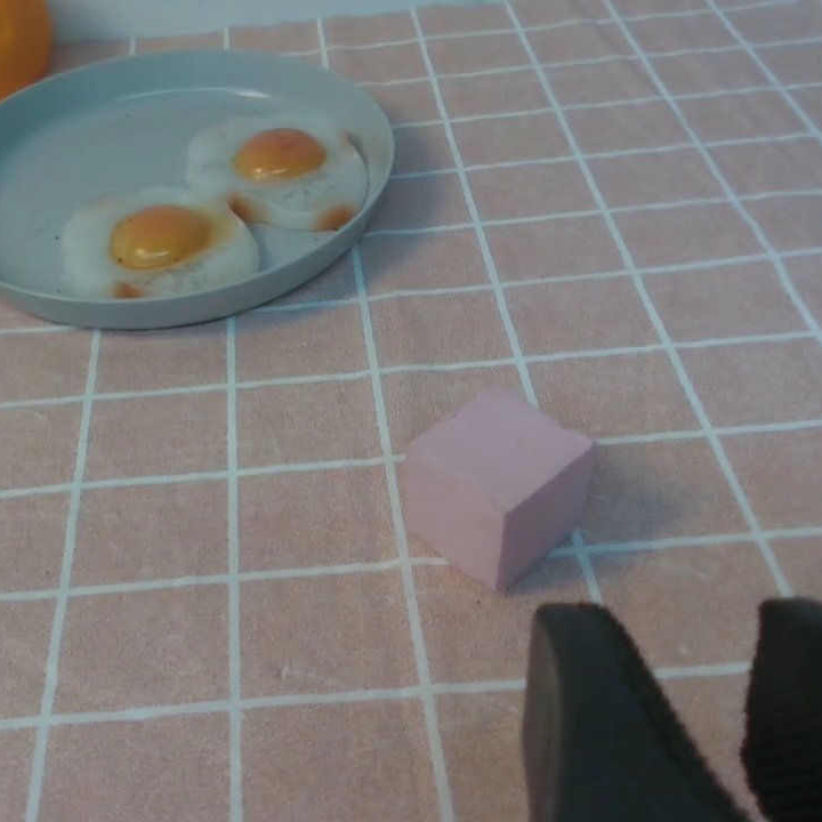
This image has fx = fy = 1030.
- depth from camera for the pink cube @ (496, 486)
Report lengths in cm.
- 25.2 cm
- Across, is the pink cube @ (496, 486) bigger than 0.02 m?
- yes
